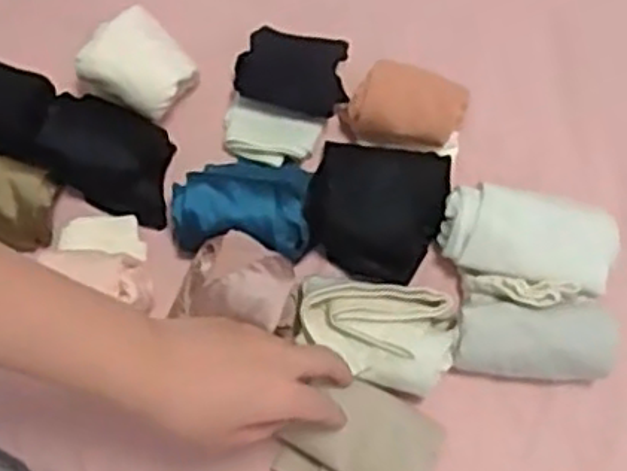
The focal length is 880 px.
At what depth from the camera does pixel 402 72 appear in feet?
1.93

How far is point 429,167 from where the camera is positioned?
0.57 meters

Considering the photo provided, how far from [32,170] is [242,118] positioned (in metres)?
0.15

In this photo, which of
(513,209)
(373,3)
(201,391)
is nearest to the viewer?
(201,391)

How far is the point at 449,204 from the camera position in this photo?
1.865ft

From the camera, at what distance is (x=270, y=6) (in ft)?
2.23

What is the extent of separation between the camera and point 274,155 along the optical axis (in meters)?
0.60

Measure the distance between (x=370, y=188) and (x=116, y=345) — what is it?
225 mm

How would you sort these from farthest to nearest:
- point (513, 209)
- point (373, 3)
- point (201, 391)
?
1. point (373, 3)
2. point (513, 209)
3. point (201, 391)

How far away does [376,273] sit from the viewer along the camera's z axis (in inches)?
22.63

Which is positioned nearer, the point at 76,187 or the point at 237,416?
the point at 237,416

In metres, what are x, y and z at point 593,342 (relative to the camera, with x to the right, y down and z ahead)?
(0.169, 0.065, 0.536)

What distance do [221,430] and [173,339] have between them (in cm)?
5.6

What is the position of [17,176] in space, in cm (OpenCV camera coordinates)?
(-19.5, -3.9, 57.6)

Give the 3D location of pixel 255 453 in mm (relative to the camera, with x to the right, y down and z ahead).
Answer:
(-38, 141, 561)

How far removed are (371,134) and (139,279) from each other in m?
0.18

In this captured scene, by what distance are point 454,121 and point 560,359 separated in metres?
0.17

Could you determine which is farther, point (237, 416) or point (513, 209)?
point (513, 209)

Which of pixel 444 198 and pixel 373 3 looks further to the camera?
pixel 373 3

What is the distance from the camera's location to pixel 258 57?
605mm

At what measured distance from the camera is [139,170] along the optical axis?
0.57 meters

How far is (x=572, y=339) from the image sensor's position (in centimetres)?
53.7

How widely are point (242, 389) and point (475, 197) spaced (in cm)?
21.4
